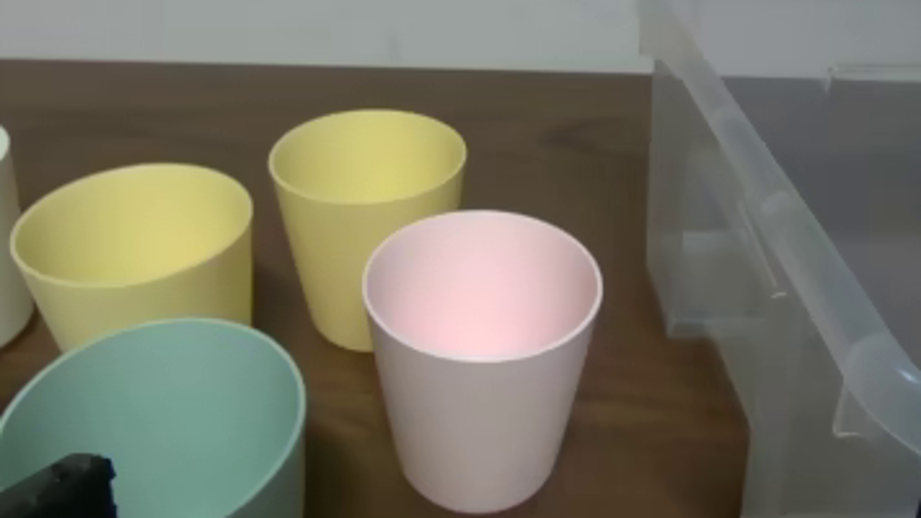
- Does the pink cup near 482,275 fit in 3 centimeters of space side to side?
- nope
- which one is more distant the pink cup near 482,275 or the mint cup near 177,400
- the pink cup
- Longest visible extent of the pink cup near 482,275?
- 10.0 centimeters
